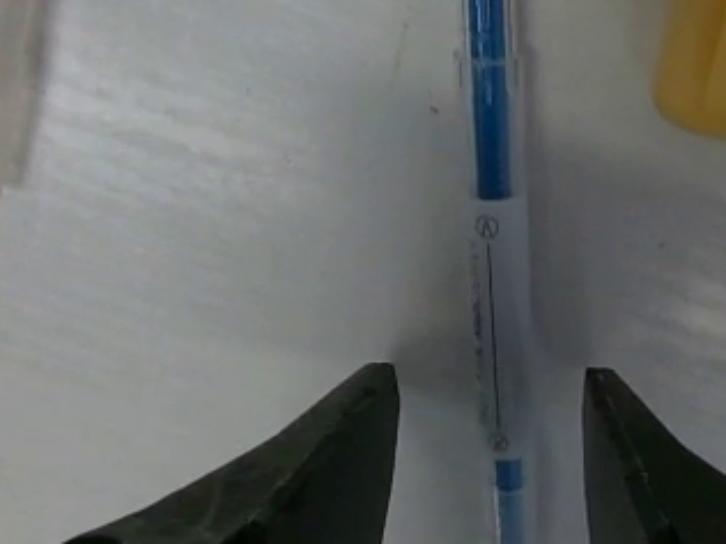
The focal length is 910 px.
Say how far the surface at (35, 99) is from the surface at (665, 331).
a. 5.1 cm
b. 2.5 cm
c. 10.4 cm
c.

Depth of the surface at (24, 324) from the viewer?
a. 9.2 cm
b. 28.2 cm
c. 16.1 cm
c.

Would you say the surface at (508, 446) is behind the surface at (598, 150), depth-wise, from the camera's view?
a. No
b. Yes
b.

